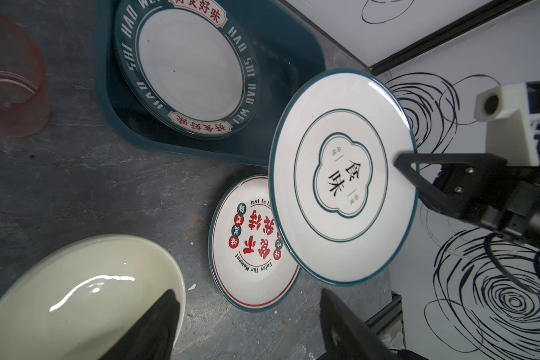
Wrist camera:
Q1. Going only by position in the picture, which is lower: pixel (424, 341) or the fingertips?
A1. pixel (424, 341)

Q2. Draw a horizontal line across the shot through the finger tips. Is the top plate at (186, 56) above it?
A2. yes

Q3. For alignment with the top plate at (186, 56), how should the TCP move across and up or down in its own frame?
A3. left: 3.3 in, up: 4.3 in

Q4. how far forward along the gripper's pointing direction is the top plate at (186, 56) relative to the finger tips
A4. approximately 10.4 in

